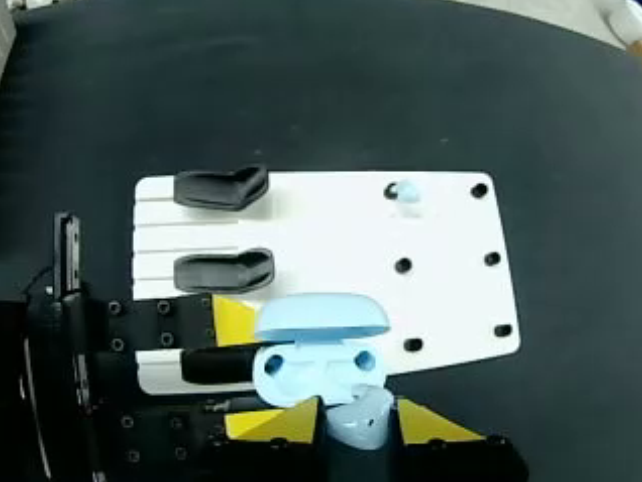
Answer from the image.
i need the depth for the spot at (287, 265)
309 mm.
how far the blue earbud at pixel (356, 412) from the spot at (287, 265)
200 mm.
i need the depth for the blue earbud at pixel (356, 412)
114 mm.
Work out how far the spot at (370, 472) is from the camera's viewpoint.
285 mm.
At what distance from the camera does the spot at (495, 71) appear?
407 mm.
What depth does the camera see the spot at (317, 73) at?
366 mm.
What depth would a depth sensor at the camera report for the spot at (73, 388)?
139 mm.
